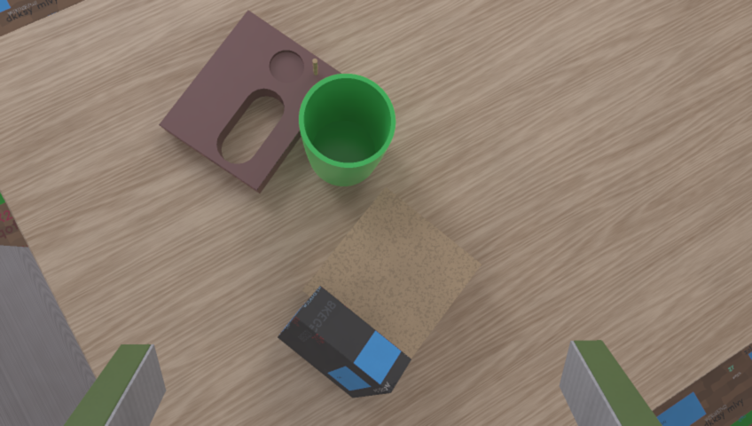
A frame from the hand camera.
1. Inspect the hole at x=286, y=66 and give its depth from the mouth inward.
~4 millimeters
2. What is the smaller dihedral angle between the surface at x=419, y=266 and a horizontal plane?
~0°
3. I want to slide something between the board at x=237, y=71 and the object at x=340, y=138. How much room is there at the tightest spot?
~6 millimeters
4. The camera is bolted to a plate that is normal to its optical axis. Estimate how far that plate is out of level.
~9°
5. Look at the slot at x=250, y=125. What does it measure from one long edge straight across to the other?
~34 millimeters
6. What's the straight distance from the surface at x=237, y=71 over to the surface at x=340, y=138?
~103 millimeters
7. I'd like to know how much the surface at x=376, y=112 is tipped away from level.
~89°
